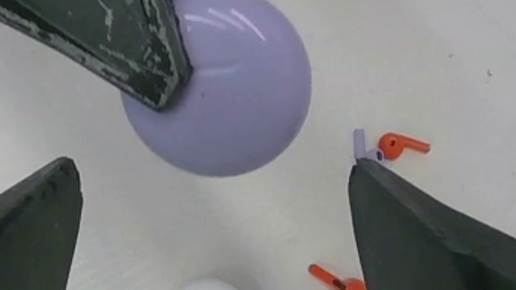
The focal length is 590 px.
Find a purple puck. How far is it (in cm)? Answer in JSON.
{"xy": [241, 108], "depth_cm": 14.0}
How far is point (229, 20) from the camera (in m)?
0.136
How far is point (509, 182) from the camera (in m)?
0.358
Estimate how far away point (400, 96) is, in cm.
38.7
